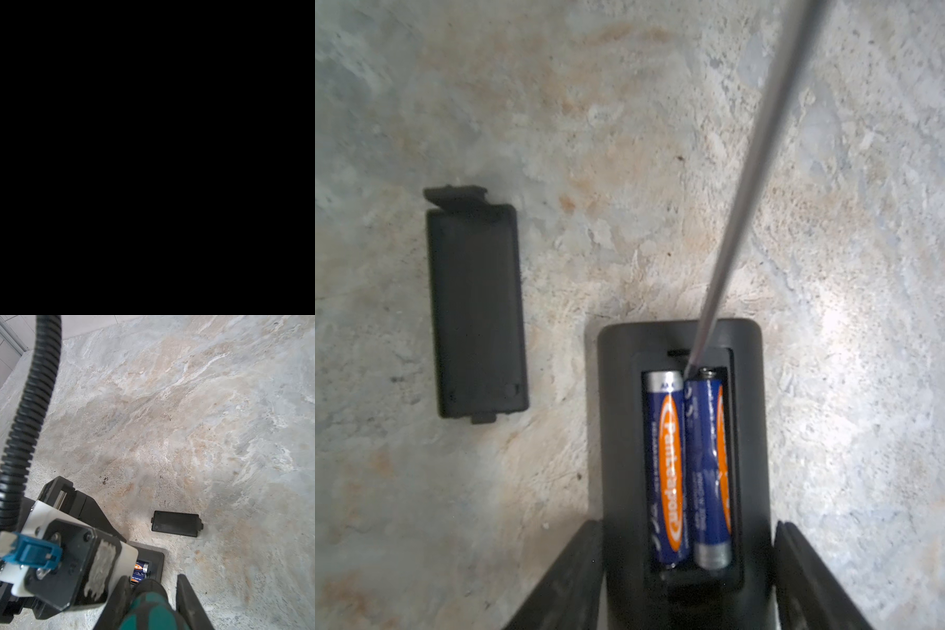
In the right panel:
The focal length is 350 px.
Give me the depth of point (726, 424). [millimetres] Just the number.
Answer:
86
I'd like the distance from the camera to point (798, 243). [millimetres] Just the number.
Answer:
102
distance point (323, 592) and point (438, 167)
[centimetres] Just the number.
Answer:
11.4
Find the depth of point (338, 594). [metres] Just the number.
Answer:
0.105
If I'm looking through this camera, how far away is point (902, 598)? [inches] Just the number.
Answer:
3.6
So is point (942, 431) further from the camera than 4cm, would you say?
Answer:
yes
